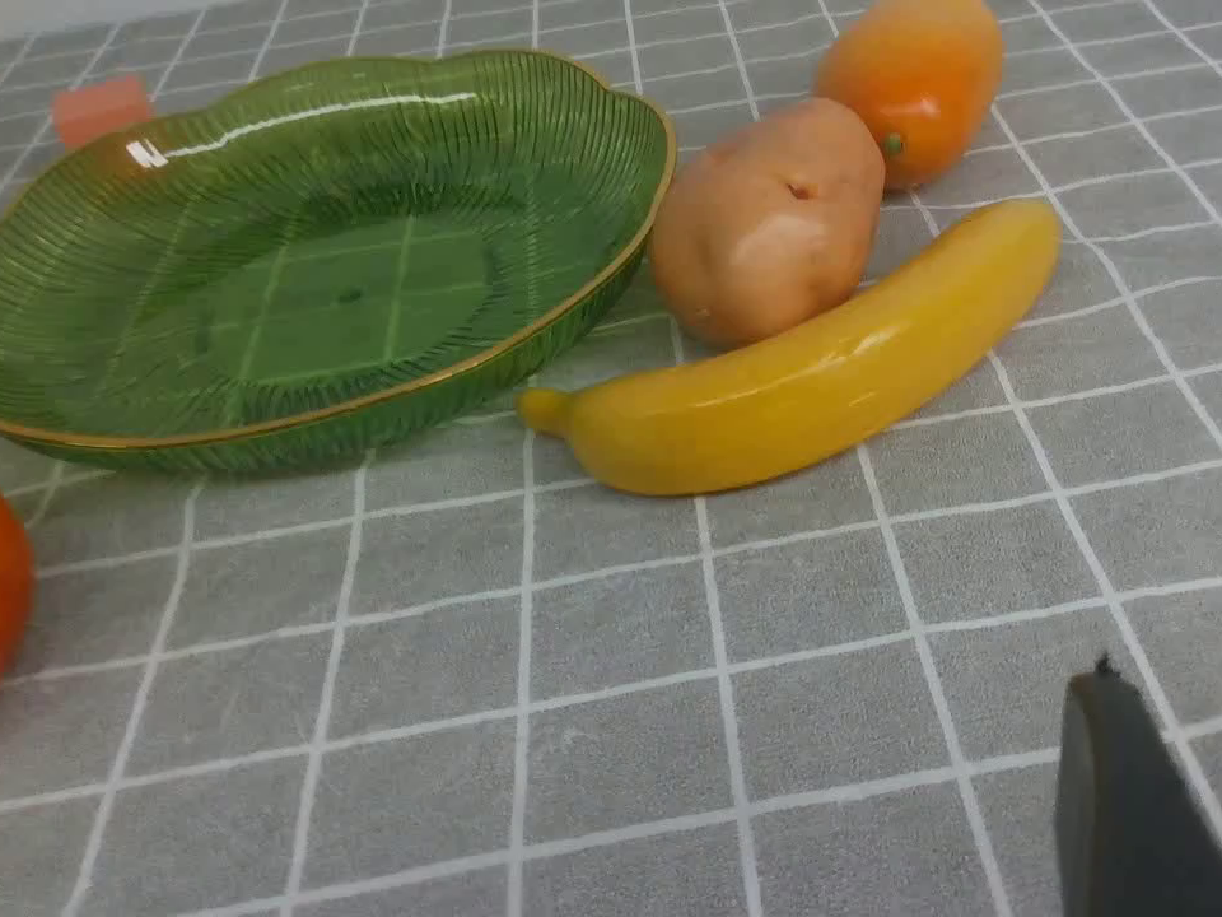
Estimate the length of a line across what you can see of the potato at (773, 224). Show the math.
Physical size ≈ 8.2 cm
Endpoints: (655, 282), (884, 170)
Apparent size = sqrt((884 - 655)^2 + (282 - 170)^2) = 255 px
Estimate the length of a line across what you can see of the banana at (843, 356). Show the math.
Physical size ≈ 15.3 cm
Endpoints: (581, 462), (1050, 274)
Apparent size = sqrt((1050 - 581)^2 + (462 - 274)^2) = 505 px
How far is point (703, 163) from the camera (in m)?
0.356
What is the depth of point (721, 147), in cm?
36.0
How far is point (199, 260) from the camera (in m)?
0.445
